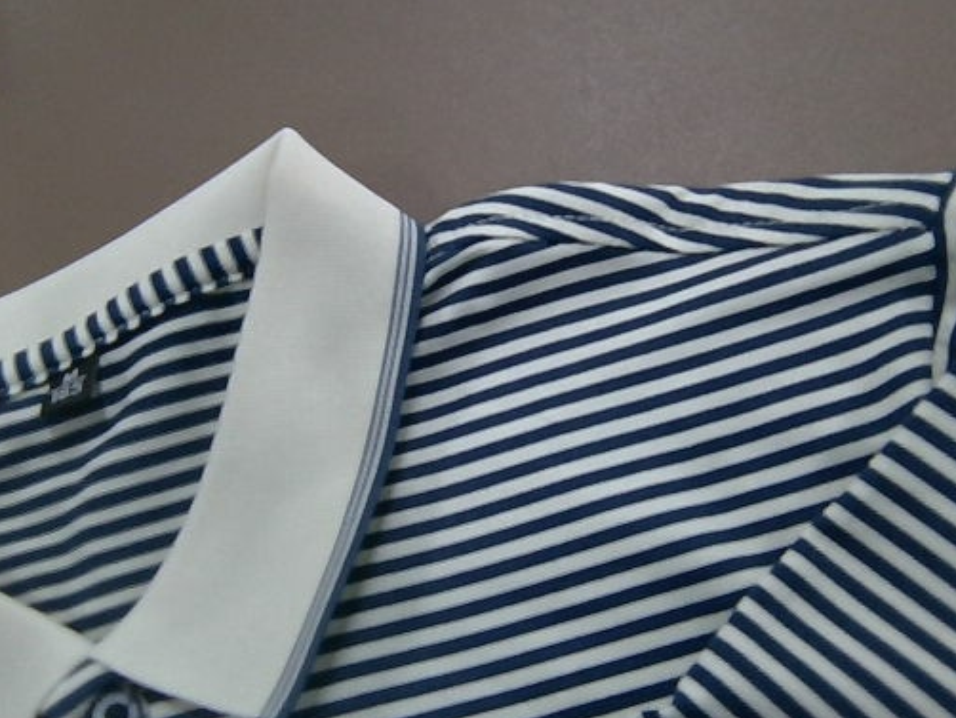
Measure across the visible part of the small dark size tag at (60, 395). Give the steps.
Physical span ≈ 1.7 cm
Opposite edges: (40, 411), (96, 370)
Span in the image = √((96 - 40)² + (411 - 370)²) = 69 px
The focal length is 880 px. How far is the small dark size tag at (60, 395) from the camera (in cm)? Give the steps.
Depth = focal length × physical span / span in the image = 880 × 1.7 / 69 = 21.7 cm
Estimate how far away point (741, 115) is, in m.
0.209
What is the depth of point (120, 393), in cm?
20.8
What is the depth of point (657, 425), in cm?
18.4
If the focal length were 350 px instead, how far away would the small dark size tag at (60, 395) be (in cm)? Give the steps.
Depth = focal length × physical span / span in the image = 350 × 1.7 / 69 = 8.6 cm
